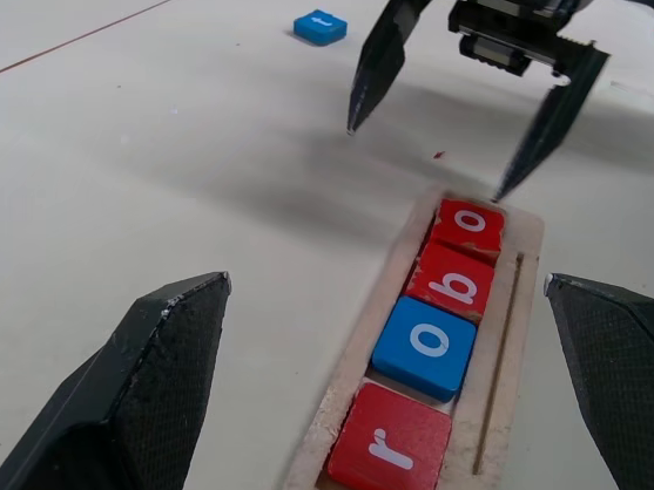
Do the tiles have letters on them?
Yes, white lowercase letters.

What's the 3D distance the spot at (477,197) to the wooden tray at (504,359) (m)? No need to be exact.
Roughly 0.10 metres in a straight line.

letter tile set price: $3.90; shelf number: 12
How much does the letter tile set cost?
The letter tile set costs $3.90.

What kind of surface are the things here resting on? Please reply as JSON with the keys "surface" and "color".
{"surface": "flat, smooth tabletop-like surface", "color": "white"}

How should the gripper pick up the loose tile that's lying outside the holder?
Gently, by its opposite sides.

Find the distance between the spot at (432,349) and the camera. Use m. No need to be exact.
Somewhere near 0.16 metres.

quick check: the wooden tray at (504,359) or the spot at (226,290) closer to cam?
The closer one is the spot at (226,290).

